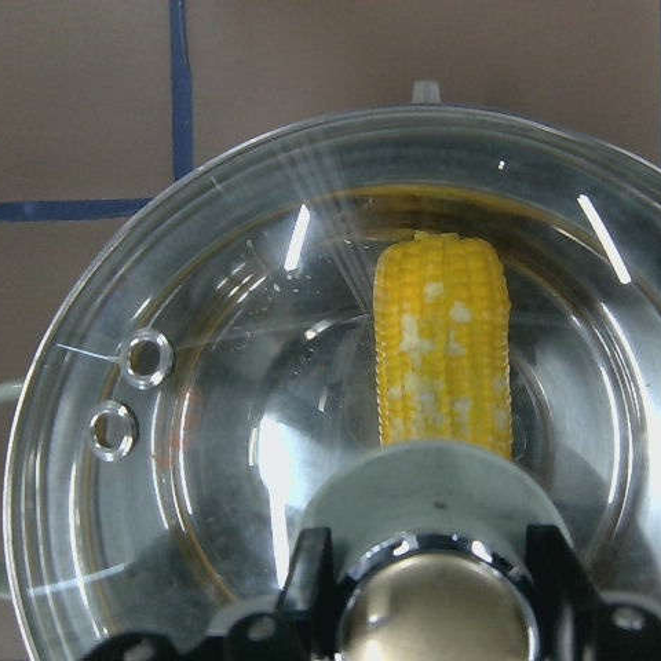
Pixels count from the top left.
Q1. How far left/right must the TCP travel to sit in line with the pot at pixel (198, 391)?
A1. 8.1 cm to the left.

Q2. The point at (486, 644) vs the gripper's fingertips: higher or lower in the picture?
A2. Lower.

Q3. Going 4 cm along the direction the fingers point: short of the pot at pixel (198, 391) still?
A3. Yes.

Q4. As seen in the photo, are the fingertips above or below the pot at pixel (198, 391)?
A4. Below.

